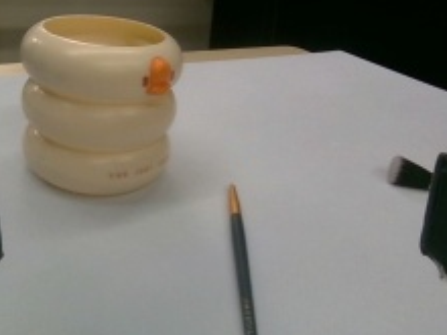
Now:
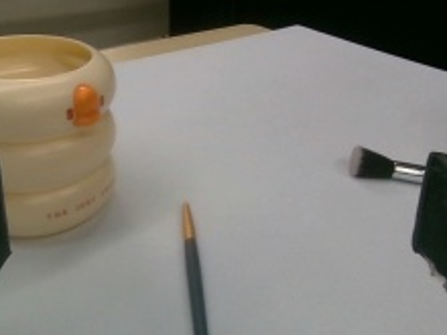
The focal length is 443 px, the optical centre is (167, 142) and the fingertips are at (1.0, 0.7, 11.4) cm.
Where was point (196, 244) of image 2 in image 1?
[241, 219]
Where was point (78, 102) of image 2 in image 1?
[153, 72]
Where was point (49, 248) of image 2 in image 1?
[105, 207]
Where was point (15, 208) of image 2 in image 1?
[79, 165]
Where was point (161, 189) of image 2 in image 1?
[210, 172]
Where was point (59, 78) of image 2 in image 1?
[138, 49]
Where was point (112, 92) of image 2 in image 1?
[178, 74]
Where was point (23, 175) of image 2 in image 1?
[91, 134]
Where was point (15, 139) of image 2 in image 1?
[92, 98]
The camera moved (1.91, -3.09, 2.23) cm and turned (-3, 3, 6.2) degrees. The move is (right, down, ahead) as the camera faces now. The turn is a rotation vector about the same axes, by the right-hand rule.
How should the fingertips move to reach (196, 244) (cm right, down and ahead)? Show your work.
Match in image 1: (241, 219)
Lens distortion: small
With the camera's turn undone = (241, 219) rotated by (3, -3, -6.2) degrees = (223, 188)
Shift in y = 188 − 244 = -56 px
Pixels from centre = 188 − 142 = 46 px
Depth = (focal length × move down − pixels from centre × move ahead) / shift = (443 × (-3.09) − 46 × 2.23) / (-56) = (-1368.87 − 102.58) / (-56) = -1471.45 / (-56) = 26.3 cm
Right of the camera = (x − centre x) × depth / focal length = (196 − 167) × 26.3 / 443 = 1.7 cm
Down from the camera = (y − centre y) × depth / focal length = (244 − 142) × 26.3 / 443 = 6.1 cm
From the fingertips = (right, down, depth) − fingertips = (1.7, 6.1, 26.3) − (1.0, 0.7, 11.4) = (0.7, 5.4, 14.9) cm
Would the fingertips close on that exact spot? no
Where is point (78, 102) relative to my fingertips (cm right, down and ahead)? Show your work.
Match in image 1: (153, 72)
Lens distortion: small
With the camera's turn undone = (153, 72) rotated by (3, -3, -6.2) degrees = (121, 51)
Shift in y = 51 − 102 = -51 px
Pixels from centre = 51 − 142 = -91 px
Depth = (focal length × move down − pixels from centre × move ahead) / shift = (443 × (-3.09) − (-91) × 2.23) / (-51) = (-1368.87 − (-202.93)) / (-51) = -1165.94 / (-51) = 22.9 cm
Right of the camera = (x − centre x) × depth / focal length = (78 − 167) × 22.9 / 443 = -4.6 cm
Down from the camera = (y − centre y) × depth / focal length = (102 − 142) × 22.9 / 443 = -2.1 cm
From the fingertips = (right, down, depth) − fingertips = (-4.6, -2.1, 22.9) − (1.0, 0.7, 11.4) = (-5.6, -2.8, 11.5) cm
Would the fingertips close on that exact spot? no
